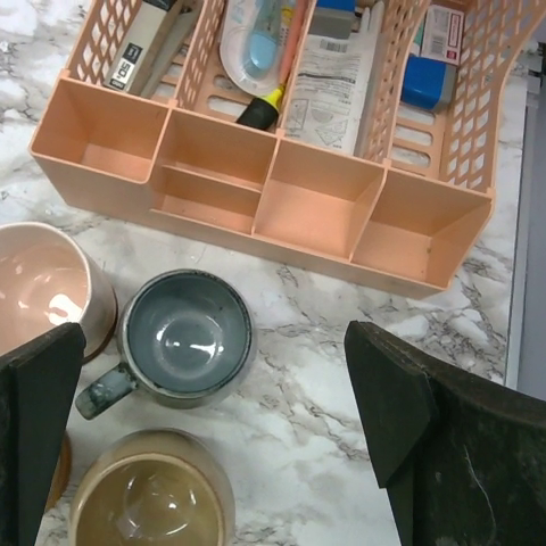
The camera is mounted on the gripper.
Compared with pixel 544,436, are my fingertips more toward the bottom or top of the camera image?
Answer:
Top
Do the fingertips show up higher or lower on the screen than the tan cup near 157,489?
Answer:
Higher
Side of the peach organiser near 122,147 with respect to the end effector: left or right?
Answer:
Left
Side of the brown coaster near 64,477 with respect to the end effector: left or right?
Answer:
Left
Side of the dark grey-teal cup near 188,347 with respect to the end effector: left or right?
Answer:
Left
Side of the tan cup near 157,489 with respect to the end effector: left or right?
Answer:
Left
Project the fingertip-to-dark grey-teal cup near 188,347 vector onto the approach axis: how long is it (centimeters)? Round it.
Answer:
10 cm
